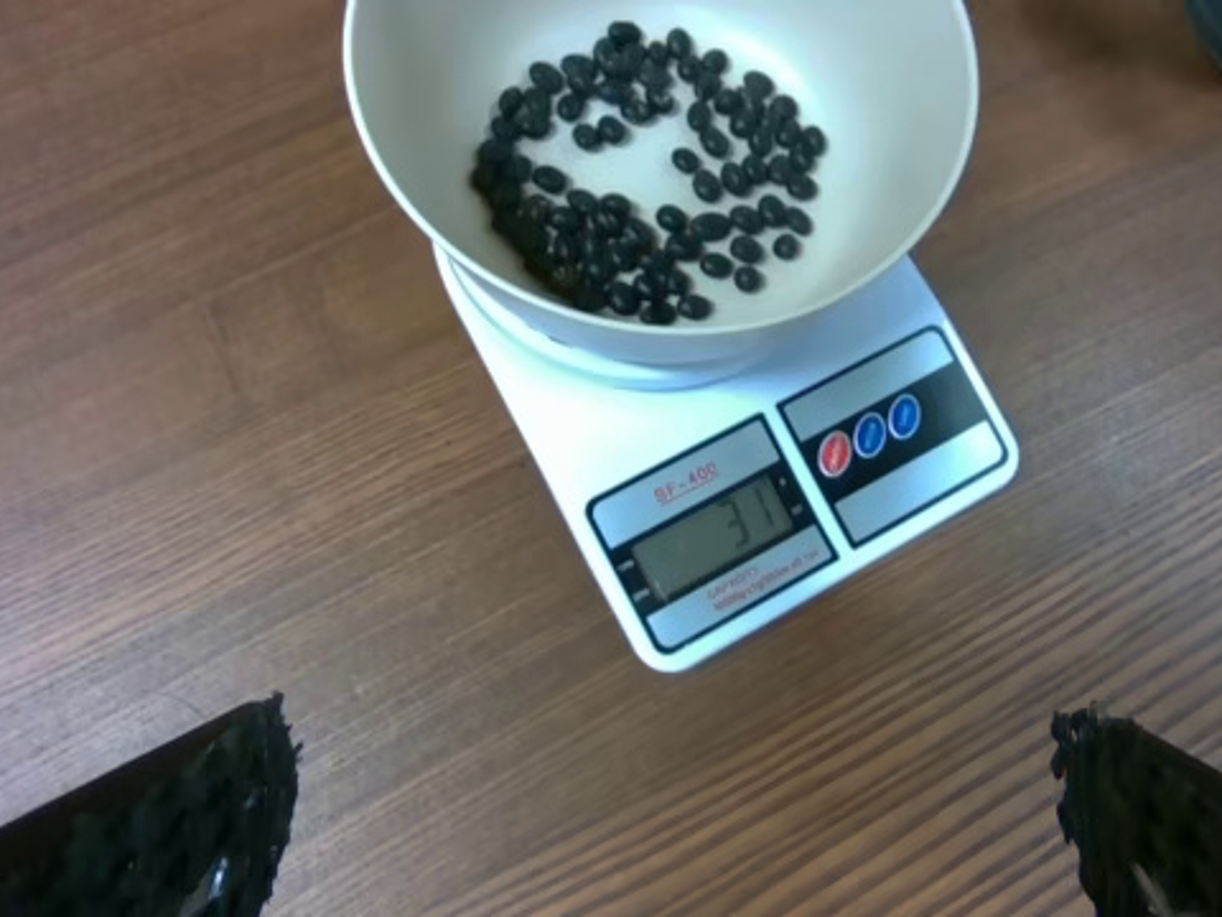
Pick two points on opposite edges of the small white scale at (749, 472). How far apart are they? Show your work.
Actual size ≈ 14.9 cm
Opposite edges: (544, 470), (917, 272)
Size in the image = √((917 - 544)² + (470 - 272)²) = 422 px
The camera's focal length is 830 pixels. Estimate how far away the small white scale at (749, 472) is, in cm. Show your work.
Distance from the camera = focal length · actual size / size in the image = 830 · 14.9 / 422 = 29.3 cm
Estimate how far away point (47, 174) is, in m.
0.299
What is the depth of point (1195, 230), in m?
0.342
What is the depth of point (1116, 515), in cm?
30.8
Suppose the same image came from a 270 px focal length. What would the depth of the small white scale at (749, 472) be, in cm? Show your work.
Distance from the camera = focal length · actual size / size in the image = 270 · 14.9 / 422 = 9.5 cm
